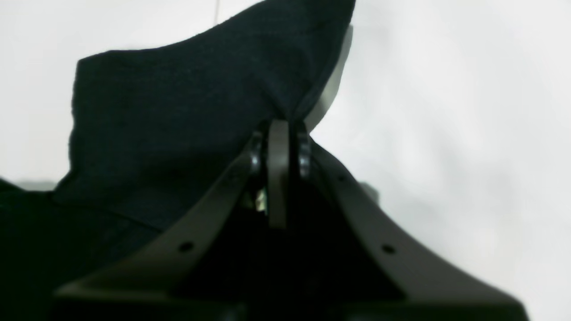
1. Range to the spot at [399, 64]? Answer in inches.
about 5.3 inches
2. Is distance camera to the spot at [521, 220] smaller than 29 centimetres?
yes
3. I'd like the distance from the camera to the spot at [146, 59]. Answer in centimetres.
about 14.3 centimetres
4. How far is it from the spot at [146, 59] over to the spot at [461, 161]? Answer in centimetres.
about 18.6 centimetres
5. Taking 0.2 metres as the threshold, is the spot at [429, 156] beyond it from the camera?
no
